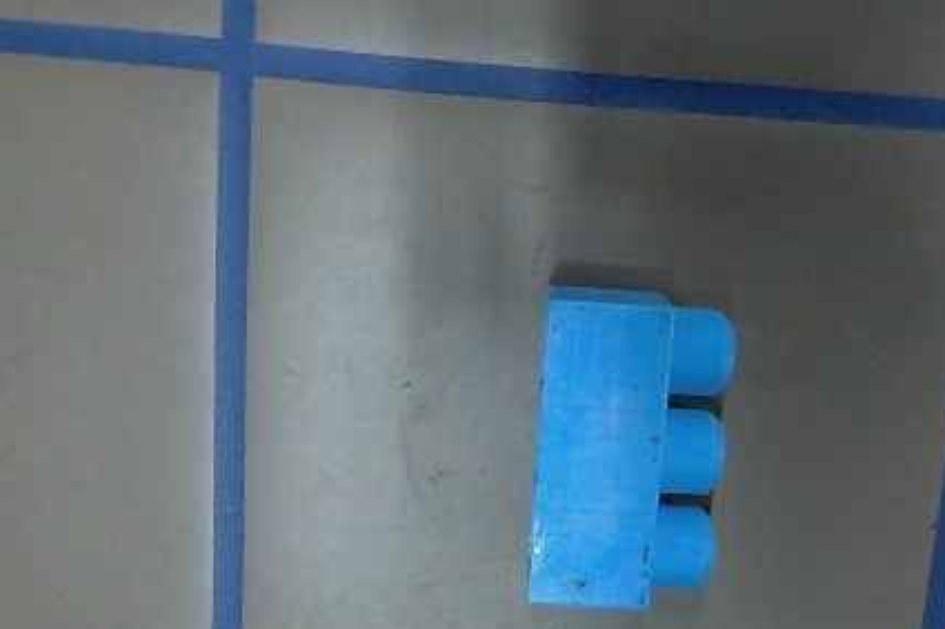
1. How wide should I open the fingers to get around the blue block? (Unit: inches)
About 2.3 inches
2. what length is the blue block
(Unit: inches)
About 3.8 inches
3. For this image, determine the depth of the blue block. (Unit: inches)
About 12.2 inches
